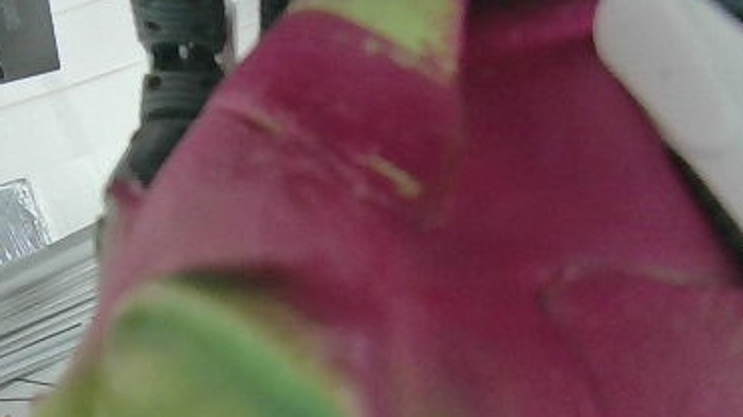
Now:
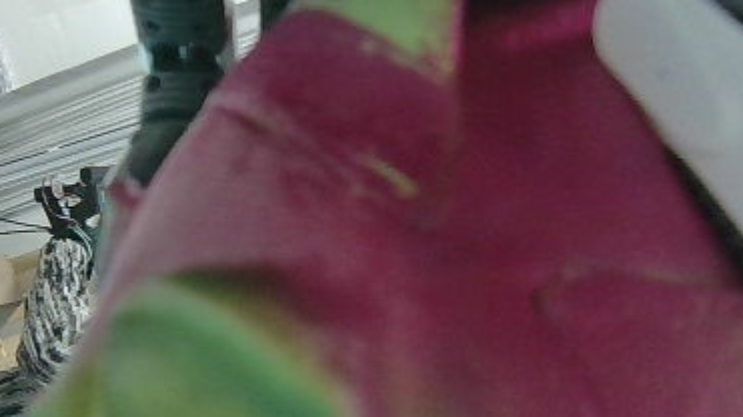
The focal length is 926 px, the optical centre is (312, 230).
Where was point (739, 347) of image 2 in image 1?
moved
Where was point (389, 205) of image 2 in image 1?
moved
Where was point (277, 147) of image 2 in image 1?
moved
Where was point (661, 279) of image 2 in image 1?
moved
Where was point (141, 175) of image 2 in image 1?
on the gripper
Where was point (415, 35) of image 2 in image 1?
moved
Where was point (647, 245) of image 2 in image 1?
moved
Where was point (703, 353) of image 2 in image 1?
moved
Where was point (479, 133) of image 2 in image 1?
moved
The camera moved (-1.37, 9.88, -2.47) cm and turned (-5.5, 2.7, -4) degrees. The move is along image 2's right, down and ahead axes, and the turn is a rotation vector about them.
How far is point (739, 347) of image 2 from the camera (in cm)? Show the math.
In image 1: it moved, so can't triangulate
Depth by eye ≈ 8.4 cm
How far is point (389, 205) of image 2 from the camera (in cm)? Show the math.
In image 1: it moved, so can't triangulate
Depth by eye ≈ 8.3 cm
